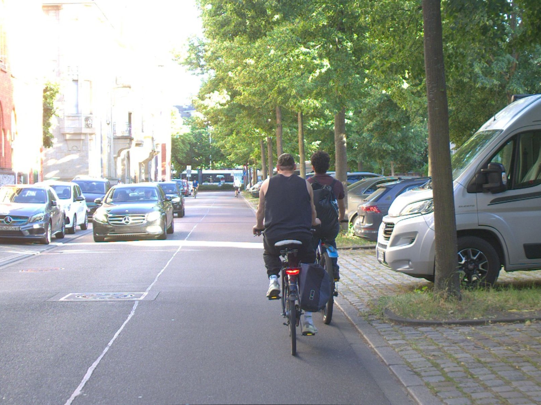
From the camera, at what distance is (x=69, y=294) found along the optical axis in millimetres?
14512

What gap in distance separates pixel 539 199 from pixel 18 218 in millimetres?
16532

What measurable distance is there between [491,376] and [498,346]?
1.41 metres

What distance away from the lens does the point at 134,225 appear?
1150 inches

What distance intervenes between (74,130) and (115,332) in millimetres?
57640

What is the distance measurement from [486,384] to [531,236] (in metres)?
5.98

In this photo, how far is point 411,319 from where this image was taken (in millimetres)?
11526

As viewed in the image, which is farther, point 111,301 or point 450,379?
point 111,301

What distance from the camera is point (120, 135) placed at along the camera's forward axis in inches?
3023

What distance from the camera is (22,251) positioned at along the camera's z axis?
2479 cm

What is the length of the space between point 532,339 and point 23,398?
4.62 m

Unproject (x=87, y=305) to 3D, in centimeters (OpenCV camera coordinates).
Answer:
(-210, 117, 1324)

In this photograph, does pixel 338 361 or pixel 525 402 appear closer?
pixel 525 402

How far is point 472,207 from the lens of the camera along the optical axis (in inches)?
549

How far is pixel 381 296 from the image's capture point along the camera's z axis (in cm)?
1418

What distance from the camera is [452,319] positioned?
1147 cm

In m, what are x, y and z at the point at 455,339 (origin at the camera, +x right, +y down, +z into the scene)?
(1.67, 1.22, 10.46)

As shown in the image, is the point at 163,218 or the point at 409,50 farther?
the point at 163,218

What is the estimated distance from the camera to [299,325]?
11256 millimetres

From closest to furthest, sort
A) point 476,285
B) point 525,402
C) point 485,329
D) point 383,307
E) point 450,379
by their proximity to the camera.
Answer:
point 525,402 → point 450,379 → point 485,329 → point 383,307 → point 476,285

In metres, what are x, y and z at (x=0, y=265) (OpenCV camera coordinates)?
(-4.82, 1.13, 20.66)

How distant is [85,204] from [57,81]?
24514 mm

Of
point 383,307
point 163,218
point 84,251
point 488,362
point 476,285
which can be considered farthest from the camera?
point 163,218
